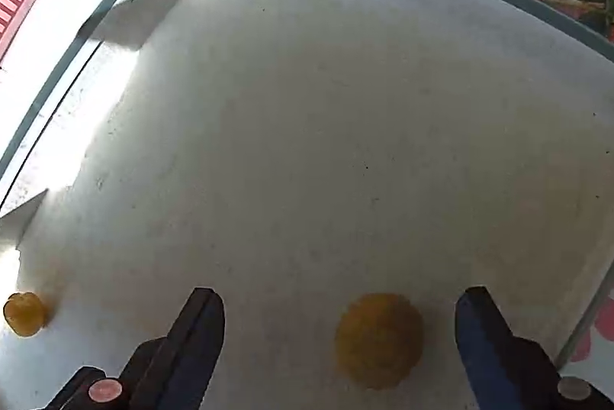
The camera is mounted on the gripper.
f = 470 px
1. On a slide of this picture viewed from its printed side, which way from the small fruit at (23, 314) is the round yellow fruit at (377, 341), right or left?
right
2. Suppose I flip the picture like a mirror. Where does the small fruit at (23, 314) land relative to the round yellow fruit at (377, 341): right or left?
right
